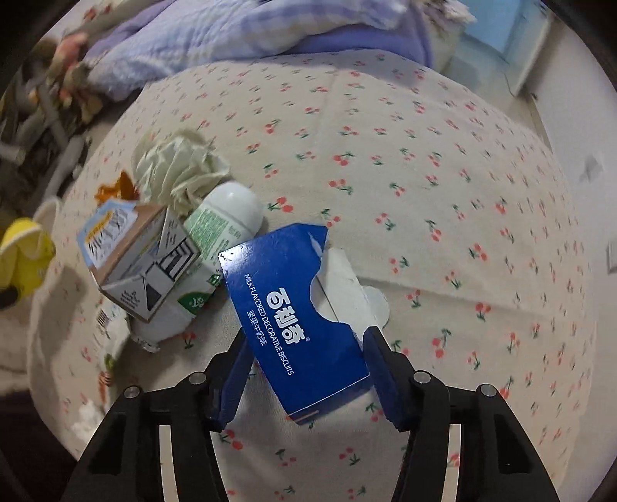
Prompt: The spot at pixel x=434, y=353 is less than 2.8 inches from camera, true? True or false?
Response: False

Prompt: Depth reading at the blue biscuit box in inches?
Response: 4.4

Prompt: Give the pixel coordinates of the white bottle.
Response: x=228, y=216

